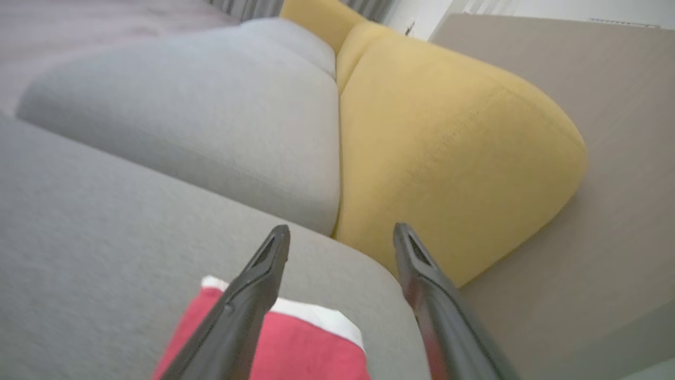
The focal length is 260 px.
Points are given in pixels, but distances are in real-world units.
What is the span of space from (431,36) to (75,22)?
1766 millimetres

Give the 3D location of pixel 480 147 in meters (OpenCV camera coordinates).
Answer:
(0.208, -0.092, 0.376)

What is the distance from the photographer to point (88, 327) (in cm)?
16.7

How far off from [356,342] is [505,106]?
0.367 m

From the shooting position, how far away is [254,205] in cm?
46.7

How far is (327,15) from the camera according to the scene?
2.118m

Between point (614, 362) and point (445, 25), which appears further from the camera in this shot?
point (445, 25)

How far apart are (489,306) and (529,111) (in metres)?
0.382

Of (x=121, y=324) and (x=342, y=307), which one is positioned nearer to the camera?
(x=121, y=324)

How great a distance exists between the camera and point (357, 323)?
29.6cm

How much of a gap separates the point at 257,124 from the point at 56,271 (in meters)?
0.414

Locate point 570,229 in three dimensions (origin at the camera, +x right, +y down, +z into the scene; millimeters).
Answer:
(415, 33, 453)

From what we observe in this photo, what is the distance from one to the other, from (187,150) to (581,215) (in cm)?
68.5

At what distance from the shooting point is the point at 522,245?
51.7cm

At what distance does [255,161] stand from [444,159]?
0.317 metres

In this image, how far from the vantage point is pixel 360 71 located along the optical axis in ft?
3.675

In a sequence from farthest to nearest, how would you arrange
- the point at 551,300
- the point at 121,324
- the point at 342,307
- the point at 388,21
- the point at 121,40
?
the point at 388,21 → the point at 121,40 → the point at 551,300 → the point at 342,307 → the point at 121,324

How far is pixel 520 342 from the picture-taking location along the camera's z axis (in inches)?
17.92

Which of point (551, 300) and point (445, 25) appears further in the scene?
point (445, 25)

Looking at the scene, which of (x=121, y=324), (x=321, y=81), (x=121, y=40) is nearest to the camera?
(x=121, y=324)

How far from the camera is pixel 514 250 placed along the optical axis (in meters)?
0.525

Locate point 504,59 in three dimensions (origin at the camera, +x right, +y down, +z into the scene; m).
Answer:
(0.520, -0.474, 0.794)

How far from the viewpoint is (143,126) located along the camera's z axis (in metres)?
0.403
